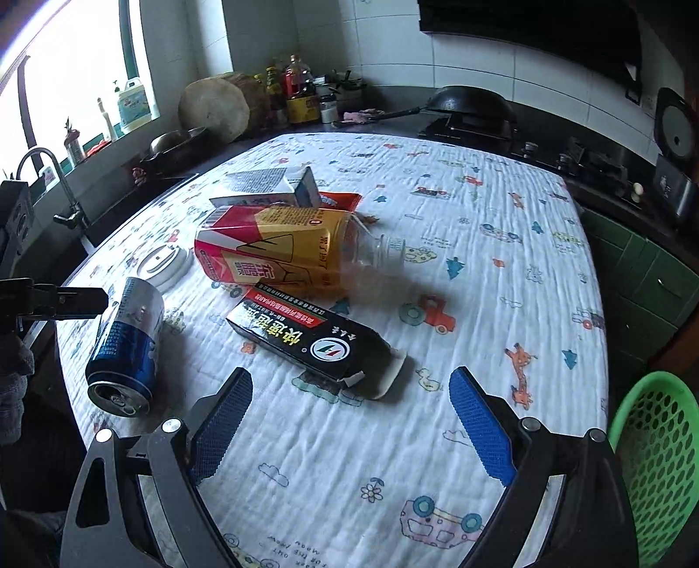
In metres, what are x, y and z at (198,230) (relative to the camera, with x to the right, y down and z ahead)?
(-0.133, -0.060, 0.207)

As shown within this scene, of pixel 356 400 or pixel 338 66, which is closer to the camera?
pixel 356 400

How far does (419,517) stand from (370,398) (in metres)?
0.082

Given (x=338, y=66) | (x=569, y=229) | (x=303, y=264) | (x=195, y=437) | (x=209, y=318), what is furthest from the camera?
(x=338, y=66)

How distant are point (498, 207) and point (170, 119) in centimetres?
119.9

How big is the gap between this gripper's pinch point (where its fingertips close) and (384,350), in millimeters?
50

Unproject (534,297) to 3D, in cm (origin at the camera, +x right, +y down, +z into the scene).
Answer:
(16.8, 0.0, 20.2)

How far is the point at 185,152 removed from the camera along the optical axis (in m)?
0.677

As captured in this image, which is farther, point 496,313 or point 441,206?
point 441,206

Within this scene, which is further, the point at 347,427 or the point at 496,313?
the point at 496,313

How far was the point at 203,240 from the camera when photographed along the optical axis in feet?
0.669

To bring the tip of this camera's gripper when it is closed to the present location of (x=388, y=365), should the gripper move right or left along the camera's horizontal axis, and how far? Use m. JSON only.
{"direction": "right", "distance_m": 0.025}

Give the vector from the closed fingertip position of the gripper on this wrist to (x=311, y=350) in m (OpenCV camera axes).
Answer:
(-0.025, -0.003, 0.039)

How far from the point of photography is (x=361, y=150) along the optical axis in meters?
0.491

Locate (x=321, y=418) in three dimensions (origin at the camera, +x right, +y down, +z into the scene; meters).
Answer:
(-0.017, 0.075, 0.156)

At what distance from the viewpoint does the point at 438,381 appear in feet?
0.540

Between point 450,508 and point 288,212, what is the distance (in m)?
0.232

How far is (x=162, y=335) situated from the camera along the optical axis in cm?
21.3

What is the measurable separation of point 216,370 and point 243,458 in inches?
2.88

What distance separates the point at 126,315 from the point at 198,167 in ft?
2.327

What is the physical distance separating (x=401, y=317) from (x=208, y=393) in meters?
0.158

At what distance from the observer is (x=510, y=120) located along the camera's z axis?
0.572m

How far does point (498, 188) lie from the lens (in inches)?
13.59

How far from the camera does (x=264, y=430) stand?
0.152 metres

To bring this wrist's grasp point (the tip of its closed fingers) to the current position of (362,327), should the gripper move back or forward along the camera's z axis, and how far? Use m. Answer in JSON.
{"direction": "forward", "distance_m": 0.048}

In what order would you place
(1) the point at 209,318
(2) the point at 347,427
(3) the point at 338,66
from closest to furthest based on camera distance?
(2) the point at 347,427 < (1) the point at 209,318 < (3) the point at 338,66

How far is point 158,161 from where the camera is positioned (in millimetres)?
635
